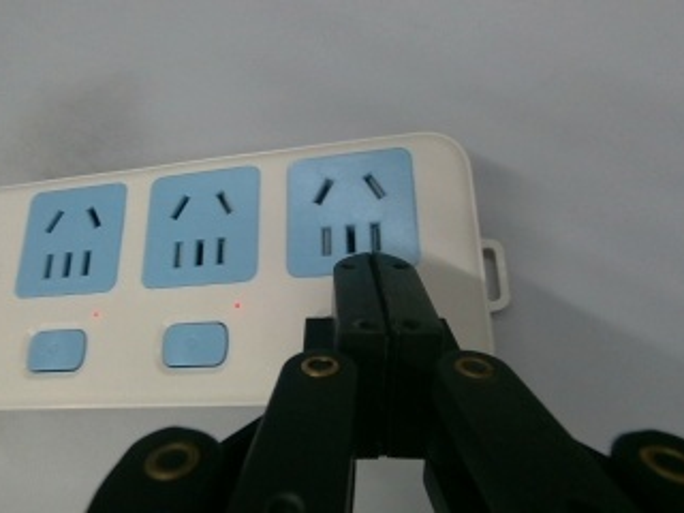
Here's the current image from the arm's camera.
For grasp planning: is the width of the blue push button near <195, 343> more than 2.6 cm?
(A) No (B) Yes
A
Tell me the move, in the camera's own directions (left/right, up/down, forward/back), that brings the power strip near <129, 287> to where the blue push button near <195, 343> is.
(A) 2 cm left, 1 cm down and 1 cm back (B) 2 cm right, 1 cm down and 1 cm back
B
